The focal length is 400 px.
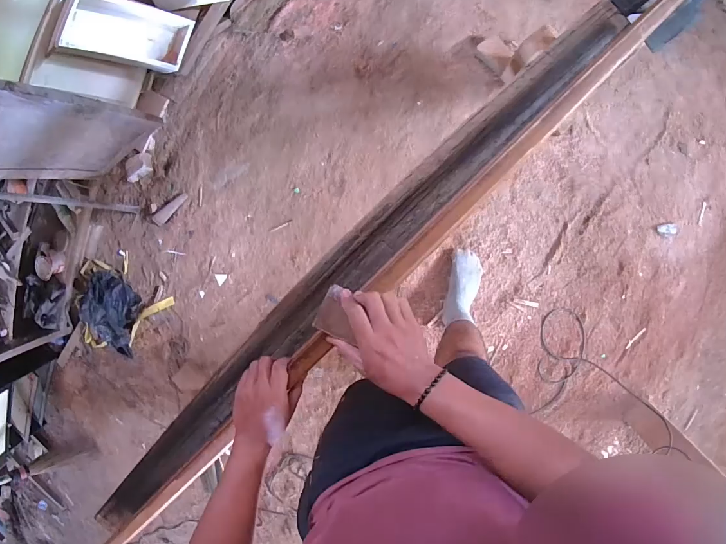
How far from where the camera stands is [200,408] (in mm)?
668

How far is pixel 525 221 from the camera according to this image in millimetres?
1299

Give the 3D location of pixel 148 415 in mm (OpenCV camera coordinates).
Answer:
(-975, 627, 1510)

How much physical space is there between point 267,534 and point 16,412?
1423mm

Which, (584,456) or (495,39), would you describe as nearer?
(584,456)

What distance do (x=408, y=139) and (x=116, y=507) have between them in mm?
1416

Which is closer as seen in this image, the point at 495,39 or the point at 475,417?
the point at 475,417

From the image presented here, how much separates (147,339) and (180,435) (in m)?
0.947

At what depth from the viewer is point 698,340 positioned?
122.0 centimetres

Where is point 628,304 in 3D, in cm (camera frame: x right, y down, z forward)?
(99.4, 10.1, 123.9)

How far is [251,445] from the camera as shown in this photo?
0.519m

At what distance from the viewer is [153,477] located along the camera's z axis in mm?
690

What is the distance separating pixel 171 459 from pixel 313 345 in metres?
0.449

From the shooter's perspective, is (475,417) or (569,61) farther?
(569,61)

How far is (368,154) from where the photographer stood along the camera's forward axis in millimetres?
1312

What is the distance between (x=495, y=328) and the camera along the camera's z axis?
1.332 m

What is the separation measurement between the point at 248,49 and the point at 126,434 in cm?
179.2

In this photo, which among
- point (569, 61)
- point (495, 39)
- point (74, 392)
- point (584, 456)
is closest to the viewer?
point (584, 456)

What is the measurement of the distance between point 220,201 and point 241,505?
3.723ft

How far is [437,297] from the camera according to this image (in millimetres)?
1322

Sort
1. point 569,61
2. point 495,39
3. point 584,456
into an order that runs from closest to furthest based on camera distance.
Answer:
point 584,456
point 569,61
point 495,39

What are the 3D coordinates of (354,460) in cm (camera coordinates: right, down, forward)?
(-1.4, 29.0, 56.2)

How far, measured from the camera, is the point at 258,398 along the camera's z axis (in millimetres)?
556
